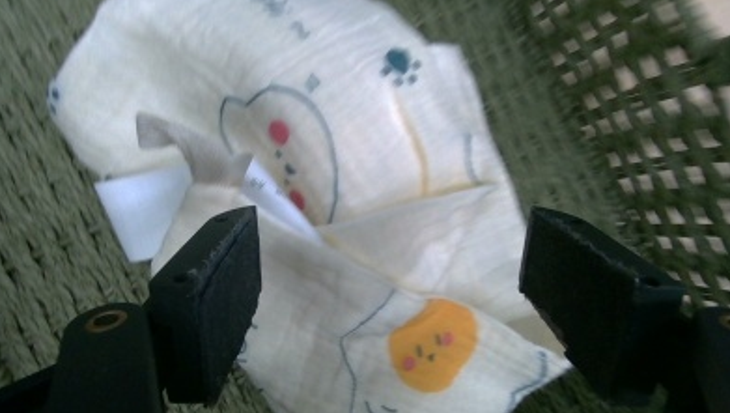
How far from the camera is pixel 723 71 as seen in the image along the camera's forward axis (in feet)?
0.43

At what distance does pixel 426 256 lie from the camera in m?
0.15

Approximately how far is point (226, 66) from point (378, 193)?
6.9 centimetres

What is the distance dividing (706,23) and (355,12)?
115 millimetres

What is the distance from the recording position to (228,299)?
79 mm

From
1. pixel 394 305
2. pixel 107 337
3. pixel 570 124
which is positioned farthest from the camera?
pixel 570 124

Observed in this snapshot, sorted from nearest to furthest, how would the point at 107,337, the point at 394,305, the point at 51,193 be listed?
the point at 107,337, the point at 394,305, the point at 51,193

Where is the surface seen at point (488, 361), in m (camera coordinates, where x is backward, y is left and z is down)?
(-0.138, -0.042, 0.053)

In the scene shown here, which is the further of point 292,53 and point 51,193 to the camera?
point 51,193

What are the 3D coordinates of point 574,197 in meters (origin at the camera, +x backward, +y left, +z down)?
(-0.188, -0.096, -0.004)

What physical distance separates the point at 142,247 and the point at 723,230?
0.715 ft

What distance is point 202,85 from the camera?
144mm

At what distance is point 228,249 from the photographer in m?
0.08

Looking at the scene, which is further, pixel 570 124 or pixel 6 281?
pixel 570 124

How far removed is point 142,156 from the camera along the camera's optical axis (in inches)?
5.97

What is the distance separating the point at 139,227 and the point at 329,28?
0.327 ft

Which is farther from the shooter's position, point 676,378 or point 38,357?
point 38,357

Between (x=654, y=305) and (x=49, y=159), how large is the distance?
0.657 feet

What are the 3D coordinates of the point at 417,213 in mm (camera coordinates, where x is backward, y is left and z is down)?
(-144, -18, 3)

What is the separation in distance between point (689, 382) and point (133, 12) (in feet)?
0.59

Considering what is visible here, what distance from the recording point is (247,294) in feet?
0.30

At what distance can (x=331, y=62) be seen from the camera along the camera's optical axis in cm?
13.9

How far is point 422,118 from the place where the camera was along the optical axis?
0.15 metres
